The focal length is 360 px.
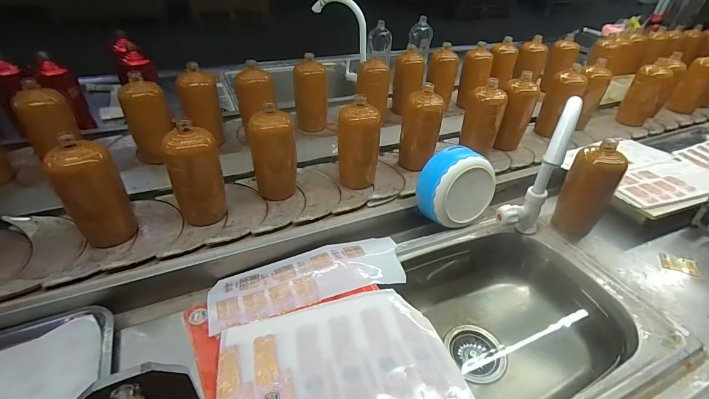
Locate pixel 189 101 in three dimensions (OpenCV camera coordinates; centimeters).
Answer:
(-38.7, -23.1, 83.8)

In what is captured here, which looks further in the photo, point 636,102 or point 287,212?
point 636,102

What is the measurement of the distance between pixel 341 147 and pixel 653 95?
99.2 cm

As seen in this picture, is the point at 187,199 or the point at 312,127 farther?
the point at 312,127

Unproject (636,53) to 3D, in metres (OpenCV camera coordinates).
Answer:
(1.086, -0.563, 1.379)

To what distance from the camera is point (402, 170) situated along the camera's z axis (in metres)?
0.843

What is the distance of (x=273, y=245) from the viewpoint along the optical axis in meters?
0.613

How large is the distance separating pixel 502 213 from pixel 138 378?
0.611m

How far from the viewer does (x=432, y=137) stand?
0.803 meters

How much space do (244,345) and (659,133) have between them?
1.268m

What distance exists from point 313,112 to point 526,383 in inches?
30.27

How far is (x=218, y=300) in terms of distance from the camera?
0.560 metres

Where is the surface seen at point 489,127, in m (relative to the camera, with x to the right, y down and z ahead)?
(0.315, -0.167, 0.833)

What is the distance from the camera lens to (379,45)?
138.4 cm

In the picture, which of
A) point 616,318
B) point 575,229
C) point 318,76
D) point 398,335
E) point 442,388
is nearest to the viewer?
point 442,388

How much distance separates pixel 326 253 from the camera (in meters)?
0.636

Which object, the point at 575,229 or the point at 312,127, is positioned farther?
the point at 312,127

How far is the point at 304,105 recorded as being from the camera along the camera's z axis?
958 mm

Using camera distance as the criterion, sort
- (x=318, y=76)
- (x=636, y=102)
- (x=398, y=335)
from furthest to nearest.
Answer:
1. (x=636, y=102)
2. (x=318, y=76)
3. (x=398, y=335)

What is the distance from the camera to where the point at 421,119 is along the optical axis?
76.3 cm

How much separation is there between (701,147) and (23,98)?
5.457 ft

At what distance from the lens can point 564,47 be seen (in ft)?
4.063

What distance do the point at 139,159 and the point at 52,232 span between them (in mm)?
265
